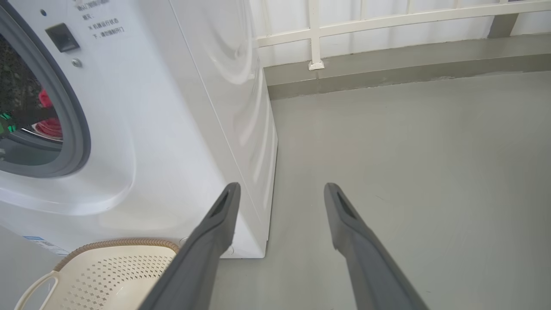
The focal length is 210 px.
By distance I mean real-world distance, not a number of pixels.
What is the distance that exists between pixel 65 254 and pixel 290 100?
0.878m

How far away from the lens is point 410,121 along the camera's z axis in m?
0.679

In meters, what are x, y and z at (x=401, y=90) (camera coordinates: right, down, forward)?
(0.487, -0.249, 0.817)

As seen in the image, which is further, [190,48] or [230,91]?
[230,91]

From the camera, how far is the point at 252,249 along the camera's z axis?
1.308ft

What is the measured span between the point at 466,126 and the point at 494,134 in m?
0.068

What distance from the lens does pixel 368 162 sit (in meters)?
0.588

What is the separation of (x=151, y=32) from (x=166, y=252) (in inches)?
14.63

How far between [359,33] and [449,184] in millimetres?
801

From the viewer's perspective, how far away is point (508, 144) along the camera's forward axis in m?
0.534

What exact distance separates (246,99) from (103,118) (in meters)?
0.214

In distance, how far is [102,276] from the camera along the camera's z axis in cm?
42.9

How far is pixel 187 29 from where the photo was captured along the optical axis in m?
0.202

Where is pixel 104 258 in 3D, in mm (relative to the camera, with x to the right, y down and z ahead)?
(-350, 212, 413)

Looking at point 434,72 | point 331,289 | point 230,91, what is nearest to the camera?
point 230,91

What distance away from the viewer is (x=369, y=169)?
1.864ft

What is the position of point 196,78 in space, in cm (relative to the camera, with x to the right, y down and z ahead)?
(-8.2, -7.8, 21.4)

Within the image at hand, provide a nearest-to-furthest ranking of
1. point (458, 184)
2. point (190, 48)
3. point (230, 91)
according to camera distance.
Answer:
point (190, 48), point (230, 91), point (458, 184)

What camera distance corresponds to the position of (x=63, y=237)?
0.431m

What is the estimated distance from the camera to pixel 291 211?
0.521 m

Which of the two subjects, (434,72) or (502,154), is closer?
(502,154)

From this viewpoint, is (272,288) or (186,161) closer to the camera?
(186,161)

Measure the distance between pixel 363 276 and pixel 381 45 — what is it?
1196mm
